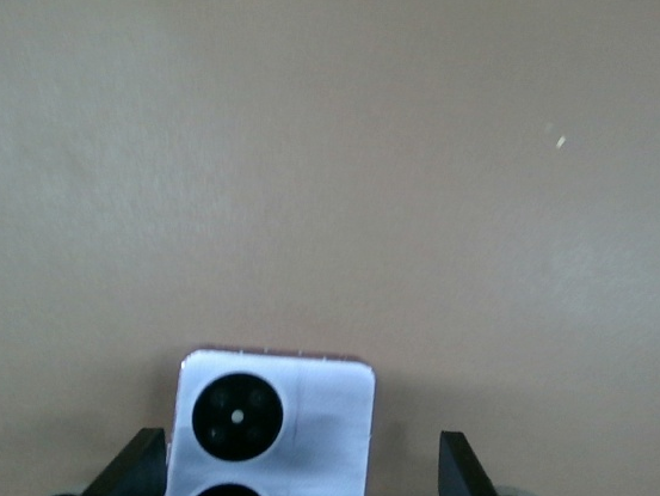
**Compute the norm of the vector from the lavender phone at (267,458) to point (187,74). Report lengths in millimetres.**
146

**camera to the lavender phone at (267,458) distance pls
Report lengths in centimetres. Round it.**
15

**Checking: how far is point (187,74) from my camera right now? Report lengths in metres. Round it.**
0.19

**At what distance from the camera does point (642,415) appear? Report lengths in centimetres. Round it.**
21

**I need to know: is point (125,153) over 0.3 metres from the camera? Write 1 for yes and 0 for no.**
0

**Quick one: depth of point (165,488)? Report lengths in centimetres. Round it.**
15

